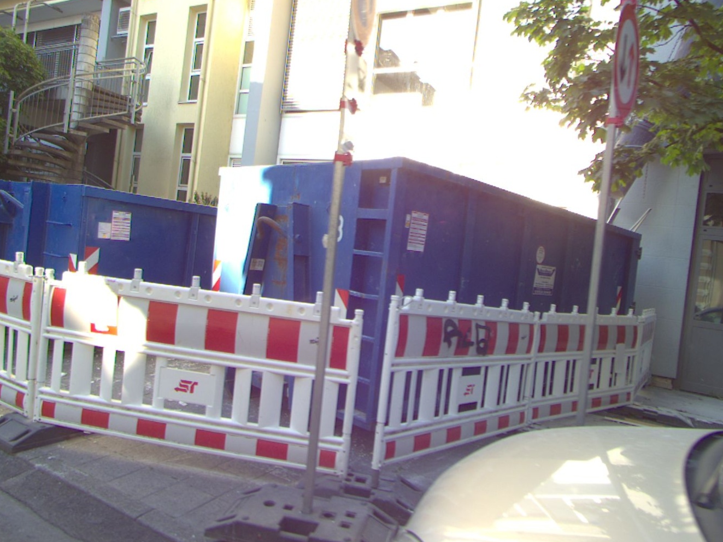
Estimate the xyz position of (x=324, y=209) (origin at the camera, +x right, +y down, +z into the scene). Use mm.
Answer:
(-292, -478, 4330)

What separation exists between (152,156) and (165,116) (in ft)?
3.45

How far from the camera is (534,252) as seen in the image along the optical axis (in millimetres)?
5411

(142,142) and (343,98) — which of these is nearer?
(343,98)

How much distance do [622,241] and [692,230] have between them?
5.38ft

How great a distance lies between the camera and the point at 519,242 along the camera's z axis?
5198 mm

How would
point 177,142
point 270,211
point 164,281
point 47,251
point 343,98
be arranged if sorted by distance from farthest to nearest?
point 177,142
point 164,281
point 47,251
point 270,211
point 343,98

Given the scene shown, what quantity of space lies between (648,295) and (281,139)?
8711 mm

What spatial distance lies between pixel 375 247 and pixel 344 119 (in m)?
1.77

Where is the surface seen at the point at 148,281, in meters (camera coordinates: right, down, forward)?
(-2.36, 0.11, 6.02)

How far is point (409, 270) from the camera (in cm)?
407

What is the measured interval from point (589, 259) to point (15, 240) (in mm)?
6674

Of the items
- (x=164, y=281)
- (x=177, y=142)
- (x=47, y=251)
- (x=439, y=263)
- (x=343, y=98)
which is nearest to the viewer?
(x=343, y=98)

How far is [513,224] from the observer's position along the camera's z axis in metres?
5.10

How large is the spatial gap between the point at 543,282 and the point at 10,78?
43.5 feet

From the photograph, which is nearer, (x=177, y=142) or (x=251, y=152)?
(x=251, y=152)

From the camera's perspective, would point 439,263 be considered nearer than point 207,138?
Yes

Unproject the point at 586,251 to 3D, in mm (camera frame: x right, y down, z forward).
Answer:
(2639, -221, 6305)

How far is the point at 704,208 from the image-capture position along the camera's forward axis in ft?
26.3

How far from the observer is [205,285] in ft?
21.7

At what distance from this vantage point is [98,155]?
51.0 ft

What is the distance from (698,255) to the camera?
805 cm

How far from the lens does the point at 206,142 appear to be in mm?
13251
